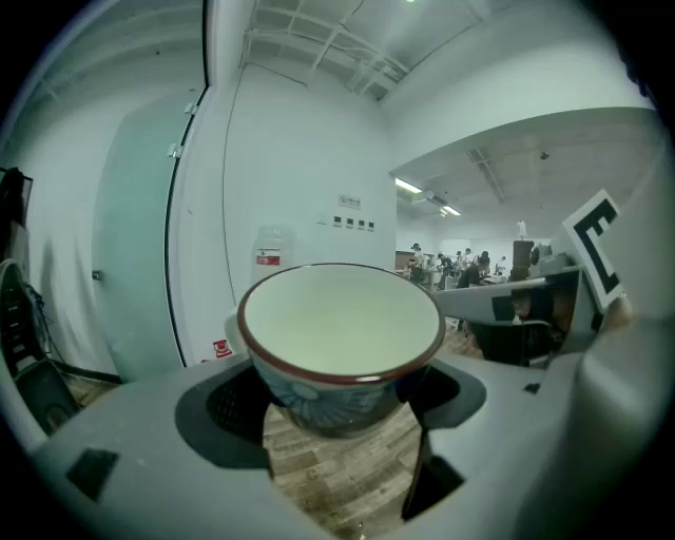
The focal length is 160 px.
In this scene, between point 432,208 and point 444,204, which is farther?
point 432,208

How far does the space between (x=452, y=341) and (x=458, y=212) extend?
478.7cm

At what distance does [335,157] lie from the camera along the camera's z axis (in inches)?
51.45

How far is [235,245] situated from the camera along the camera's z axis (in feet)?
3.287

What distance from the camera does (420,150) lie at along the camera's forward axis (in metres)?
1.231

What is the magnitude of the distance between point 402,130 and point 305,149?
3.827 ft

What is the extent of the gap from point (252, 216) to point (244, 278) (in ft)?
1.490

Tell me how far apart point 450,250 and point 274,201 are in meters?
6.585

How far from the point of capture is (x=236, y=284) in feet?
3.378

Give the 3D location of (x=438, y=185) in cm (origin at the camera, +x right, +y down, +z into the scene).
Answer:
(300.8, -254.2, 395.7)

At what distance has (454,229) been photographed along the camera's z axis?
531.9cm

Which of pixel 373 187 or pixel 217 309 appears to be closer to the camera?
pixel 217 309

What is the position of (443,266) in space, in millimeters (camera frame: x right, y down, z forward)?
(3943, -139, 5282)

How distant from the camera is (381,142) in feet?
5.085

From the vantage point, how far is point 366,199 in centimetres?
151.9

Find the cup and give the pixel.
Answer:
(339, 336)

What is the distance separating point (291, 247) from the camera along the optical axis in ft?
3.290

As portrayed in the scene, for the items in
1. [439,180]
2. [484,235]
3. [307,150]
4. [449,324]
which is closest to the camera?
[307,150]
